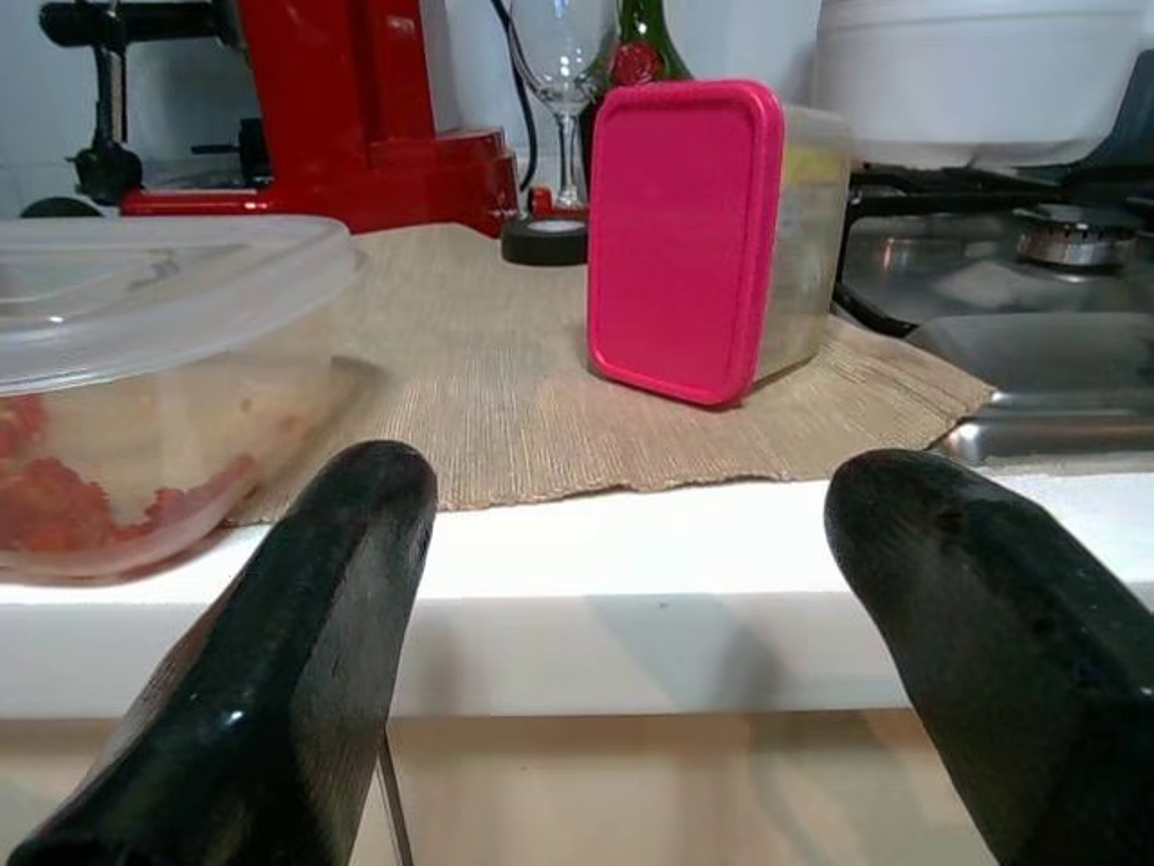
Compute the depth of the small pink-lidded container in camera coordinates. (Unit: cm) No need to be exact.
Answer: 21 cm
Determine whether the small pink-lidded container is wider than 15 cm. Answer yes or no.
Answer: No
